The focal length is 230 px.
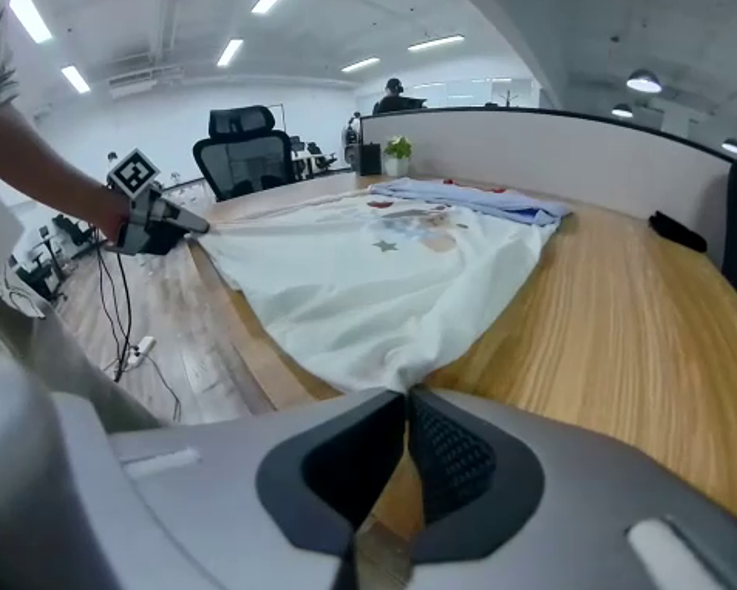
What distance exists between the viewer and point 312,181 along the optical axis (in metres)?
0.799

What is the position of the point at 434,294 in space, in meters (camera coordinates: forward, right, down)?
(0.179, 0.052, 0.000)

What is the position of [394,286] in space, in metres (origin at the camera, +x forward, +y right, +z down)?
(0.194, 0.022, -0.007)

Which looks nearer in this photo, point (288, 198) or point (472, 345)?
point (472, 345)

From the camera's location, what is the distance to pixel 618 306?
146 millimetres

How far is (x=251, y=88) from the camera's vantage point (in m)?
3.837

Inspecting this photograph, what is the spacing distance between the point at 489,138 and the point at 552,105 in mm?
6062

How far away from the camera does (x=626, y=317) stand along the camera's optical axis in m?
0.133

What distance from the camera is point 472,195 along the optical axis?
0.421 meters

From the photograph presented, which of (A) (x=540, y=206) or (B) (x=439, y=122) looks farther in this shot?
(B) (x=439, y=122)

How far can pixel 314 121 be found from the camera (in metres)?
4.942

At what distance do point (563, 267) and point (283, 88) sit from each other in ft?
21.589

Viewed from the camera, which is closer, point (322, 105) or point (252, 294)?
point (252, 294)

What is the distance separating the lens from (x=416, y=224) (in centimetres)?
31.6

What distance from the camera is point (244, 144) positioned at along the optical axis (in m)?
1.014

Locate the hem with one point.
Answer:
(394, 376)

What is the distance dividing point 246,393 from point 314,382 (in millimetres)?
45

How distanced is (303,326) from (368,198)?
396mm
